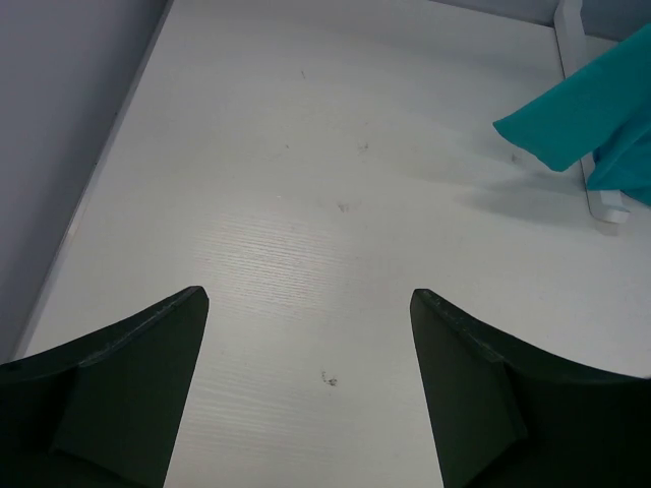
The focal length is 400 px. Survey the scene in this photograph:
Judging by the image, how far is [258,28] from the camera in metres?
0.530

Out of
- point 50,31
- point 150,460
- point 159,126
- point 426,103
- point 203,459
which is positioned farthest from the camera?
point 426,103

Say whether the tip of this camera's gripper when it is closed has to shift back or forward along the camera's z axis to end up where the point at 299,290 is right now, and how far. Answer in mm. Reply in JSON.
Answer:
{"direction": "forward", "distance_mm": 260}

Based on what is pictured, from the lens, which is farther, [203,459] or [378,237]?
[378,237]

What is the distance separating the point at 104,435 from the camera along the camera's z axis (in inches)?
3.20

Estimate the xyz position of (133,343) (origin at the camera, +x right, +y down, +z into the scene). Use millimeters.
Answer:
(-45, 22, 94)

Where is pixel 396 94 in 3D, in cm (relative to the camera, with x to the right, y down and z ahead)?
(9.7, -20.3, 51.4)

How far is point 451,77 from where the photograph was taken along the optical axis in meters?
0.534

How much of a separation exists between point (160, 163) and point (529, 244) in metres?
0.431

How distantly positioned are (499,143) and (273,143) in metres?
0.286

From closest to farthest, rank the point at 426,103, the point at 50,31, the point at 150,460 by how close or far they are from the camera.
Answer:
the point at 150,460, the point at 50,31, the point at 426,103

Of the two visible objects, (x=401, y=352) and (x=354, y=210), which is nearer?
(x=401, y=352)

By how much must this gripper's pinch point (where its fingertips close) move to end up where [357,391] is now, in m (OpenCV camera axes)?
(0.040, 0.119, 0.231)

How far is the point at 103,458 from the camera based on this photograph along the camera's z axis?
0.081m

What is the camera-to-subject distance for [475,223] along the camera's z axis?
0.457m

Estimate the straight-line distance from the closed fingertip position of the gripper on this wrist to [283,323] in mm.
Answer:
255

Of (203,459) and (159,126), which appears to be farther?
(159,126)

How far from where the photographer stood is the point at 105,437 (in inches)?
3.22

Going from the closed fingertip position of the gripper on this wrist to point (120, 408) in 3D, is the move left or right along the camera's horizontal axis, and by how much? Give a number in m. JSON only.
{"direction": "left", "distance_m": 0.039}

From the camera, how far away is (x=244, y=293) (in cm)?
40.3

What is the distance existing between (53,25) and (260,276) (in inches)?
12.24

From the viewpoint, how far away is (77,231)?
410 mm

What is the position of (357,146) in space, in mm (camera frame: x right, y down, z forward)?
(44, -125, 479)

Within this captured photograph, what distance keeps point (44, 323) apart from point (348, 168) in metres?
0.352

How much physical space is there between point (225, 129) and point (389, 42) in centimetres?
26.4

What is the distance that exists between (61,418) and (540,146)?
0.448 meters

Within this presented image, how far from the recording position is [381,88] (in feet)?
1.689
